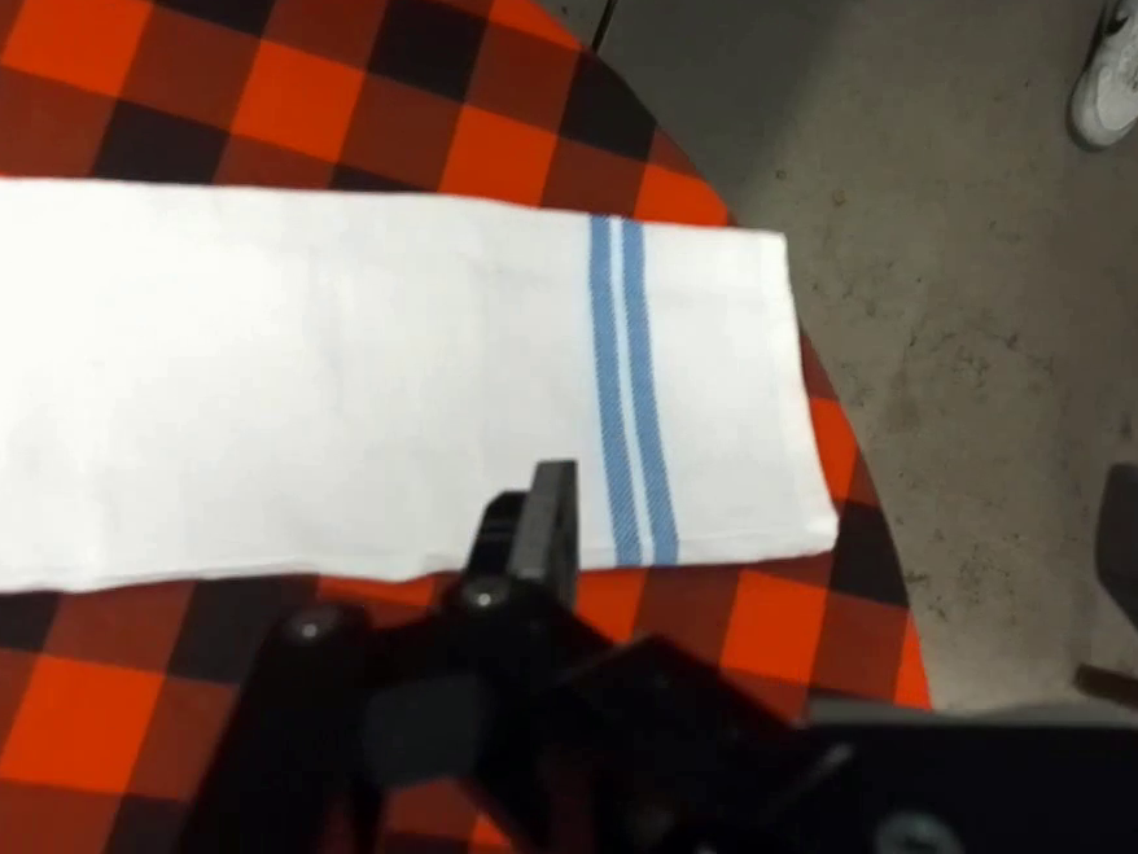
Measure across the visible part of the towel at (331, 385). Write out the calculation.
Real size ≈ 14.3 cm
Edges: (331, 193), (331, 573)
Apparent size = 573 - 193 = 380 px
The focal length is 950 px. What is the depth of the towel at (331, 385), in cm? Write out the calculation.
Depth = focal length · real size / apparent size = 950 · 14.3 / 380 = 35.8 cm
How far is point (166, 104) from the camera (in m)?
0.357
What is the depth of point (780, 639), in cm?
39.2
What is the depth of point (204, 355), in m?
0.344
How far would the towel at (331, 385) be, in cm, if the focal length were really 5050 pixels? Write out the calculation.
Depth = focal length · real size / apparent size = 5050 · 14.3 / 380 = 190.0 cm
